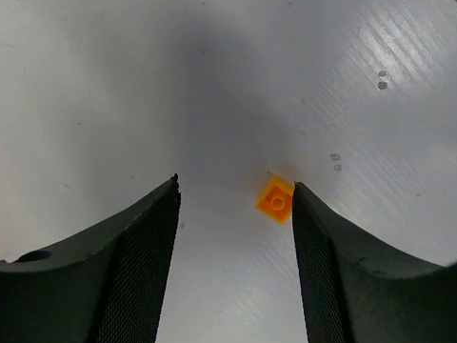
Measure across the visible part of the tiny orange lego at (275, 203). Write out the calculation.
Real span ≈ 1.9 cm
Edges: (268, 217), (288, 182)
Apparent span = √((288 - 268)² + (217 - 182)²) = 40 px
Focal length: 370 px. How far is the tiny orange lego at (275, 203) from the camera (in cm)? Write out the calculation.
Distance = focal length · real span / apparent span = 370 · 1.9 / 40 = 17.6 cm
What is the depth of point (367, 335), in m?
0.060
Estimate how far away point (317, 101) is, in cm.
17.3
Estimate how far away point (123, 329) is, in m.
0.089
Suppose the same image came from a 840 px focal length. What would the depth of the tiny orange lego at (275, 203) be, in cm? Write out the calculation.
Distance = focal length · real span / apparent span = 840 · 1.9 / 40 = 39.9 cm
